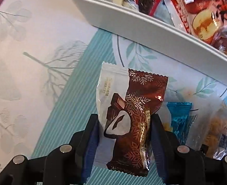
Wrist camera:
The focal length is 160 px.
How far away does the brown chocolate snack packet at 133,110 sit from the point where this was shot?
A: 0.07 metres
B: 0.11 metres
C: 0.19 metres
B: 0.11 metres
How far into the scene is point 14,76, counting from the camera?
A: 0.36 metres
B: 0.11 metres
C: 0.06 metres
D: 0.20 metres
D: 0.20 metres
camera distance: point 194,14 less than point 81,82?
A: No
B: Yes
B: Yes
distance from camera to point 184,100?
A: 0.20 metres
B: 0.37 metres
A: 0.20 metres
Estimate the distance that separates point 184,100 and the brown chocolate snack packet at 133,110.
A: 0.20 metres
B: 0.35 metres
C: 0.07 metres
D: 0.12 metres
D: 0.12 metres
For the log: distance between point 220,142 and point 194,14?
A: 0.11 metres
B: 0.05 metres
C: 0.07 metres
D: 0.15 metres
D: 0.15 metres
Is point 220,142 set back farther from the camera than point 32,10?
A: Yes
B: No
B: No
